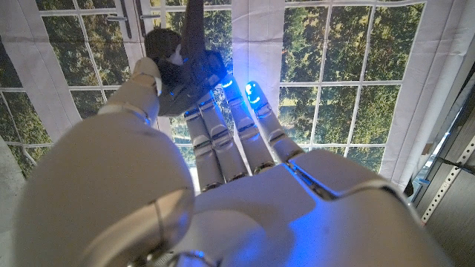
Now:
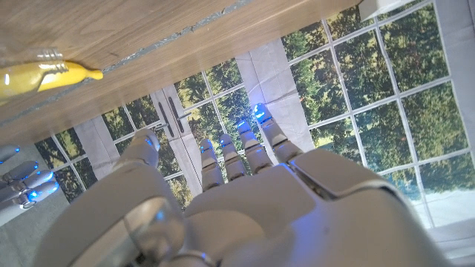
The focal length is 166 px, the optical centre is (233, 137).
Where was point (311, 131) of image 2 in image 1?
[281, 89]
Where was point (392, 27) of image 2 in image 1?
[385, 13]
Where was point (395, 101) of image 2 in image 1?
[356, 87]
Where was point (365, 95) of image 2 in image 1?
[337, 71]
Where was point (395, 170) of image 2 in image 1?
[332, 146]
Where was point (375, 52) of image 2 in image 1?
[362, 32]
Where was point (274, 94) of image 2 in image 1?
[260, 34]
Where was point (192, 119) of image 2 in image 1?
[159, 24]
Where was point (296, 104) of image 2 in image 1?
[276, 55]
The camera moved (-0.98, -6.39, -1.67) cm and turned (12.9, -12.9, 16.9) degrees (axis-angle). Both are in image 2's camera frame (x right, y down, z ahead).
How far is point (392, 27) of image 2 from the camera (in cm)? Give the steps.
Match in image 1: (385, 13)
Lens distortion: small, but non-square pixels can throw off triangulation
Depth ~ 45.6 cm
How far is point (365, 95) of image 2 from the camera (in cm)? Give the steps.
Match in image 1: (337, 71)
Lens distortion: small, but non-square pixels can throw off triangulation
Depth ~ 48.6 cm
